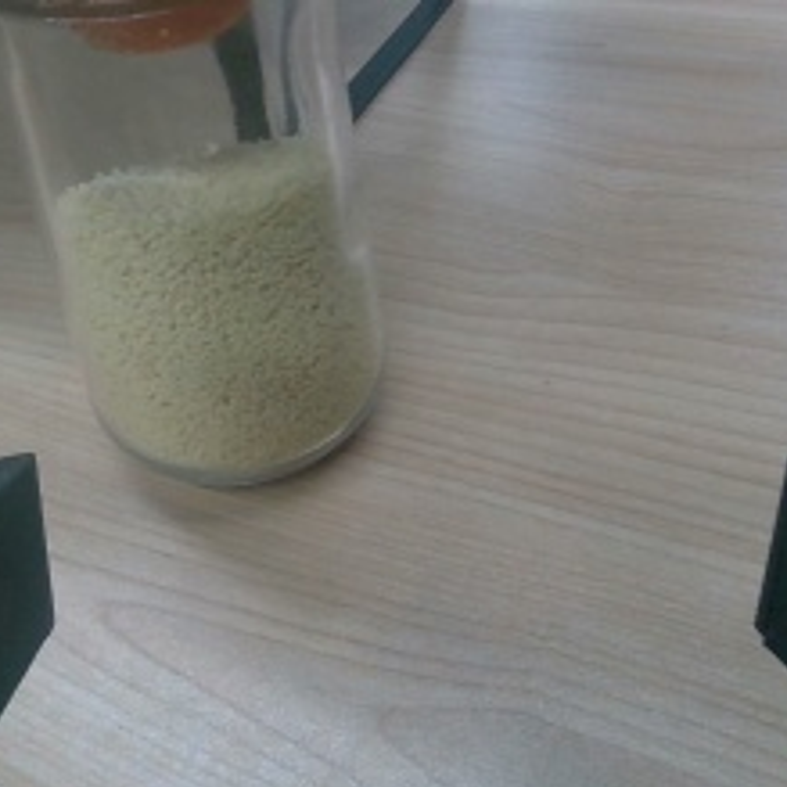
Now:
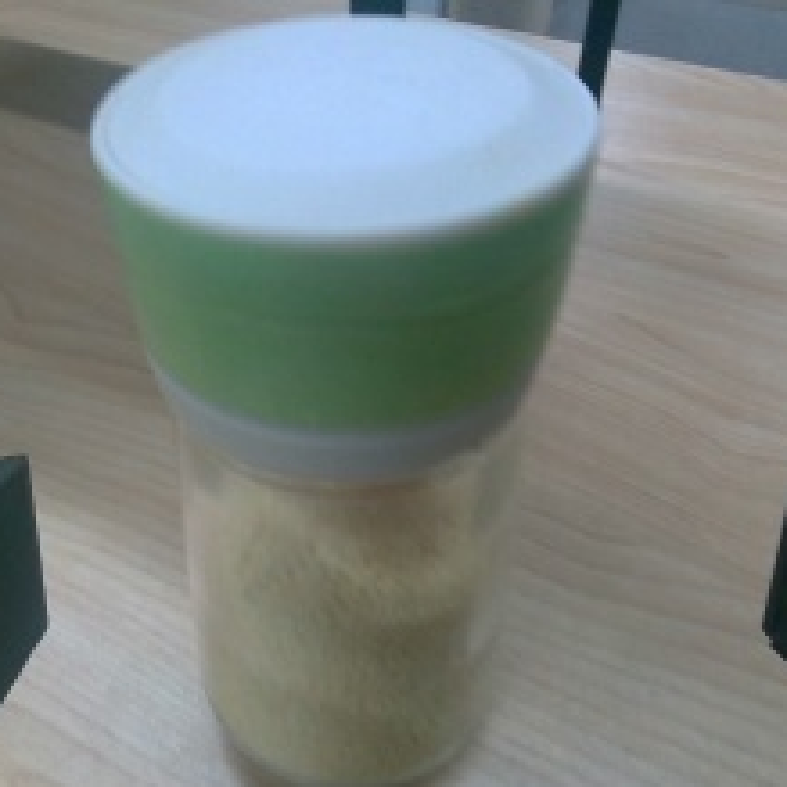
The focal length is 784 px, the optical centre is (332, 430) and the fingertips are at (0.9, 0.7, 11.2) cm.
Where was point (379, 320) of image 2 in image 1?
out of view
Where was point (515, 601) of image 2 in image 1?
[405, 330]
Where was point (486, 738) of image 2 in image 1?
[382, 437]
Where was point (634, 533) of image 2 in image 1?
[522, 264]
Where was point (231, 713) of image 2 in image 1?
[127, 434]
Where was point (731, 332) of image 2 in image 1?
[613, 102]
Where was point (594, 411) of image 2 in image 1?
[481, 178]
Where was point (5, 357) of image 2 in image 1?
out of view
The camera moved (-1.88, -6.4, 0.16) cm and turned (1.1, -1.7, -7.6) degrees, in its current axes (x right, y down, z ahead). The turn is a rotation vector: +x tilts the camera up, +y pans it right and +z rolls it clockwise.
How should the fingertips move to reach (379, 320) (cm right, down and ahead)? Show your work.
In image 1: out of view, so can't triangulate
Estimated depth: about 9.9 cm
Right of the camera = (x - centre x) * depth / focal length = (379 - 332) * 9.9 / 784 = 0.6 cm
Down from the camera = (y - centre y) * depth / focal length = (320 - 430) * 9.9 / 784 = -1.4 cm
Offset = (right, down, depth) - fingertips = (0.6, -1.4, 9.9) - (0.9, 0.7, 11.2) = (-0.3, -2.1, -1.3) cm
Between the fingers? no
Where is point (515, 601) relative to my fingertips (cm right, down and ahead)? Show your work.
In image 1: (405, 330)
Lens distortion: small
Without the rotation = (405, 330) rotated by (-1.1, 1.7, 7.6) degrees = (440, 357)
Shift in y = 357 - 601 = -244 px
Pixels from centre = 357 - 430 = -73 px
Depth = (focal length * move down - pixels from centre * move ahead) / shift = (784 * (-6.4) - (-73) * 0.16) / (-244) = (-5017.6 - (-11.68)) / (-244) = -5005.92 / (-244) = 20.5 cm
Right of the camera = (x - centre x) * depth / focal length = (515 - 332) * 20.5 / 784 = 4.8 cm
Down from the camera = (y - centre y) * depth / focal length = (601 - 430) * 20.5 / 784 = 4.5 cm
Offset = (right, down, depth) - fingertips = (4.8, 4.5, 20.5) - (0.9, 0.7, 11.2) = (3.9, 3.8, 9.3) cm
Between the fingers? no
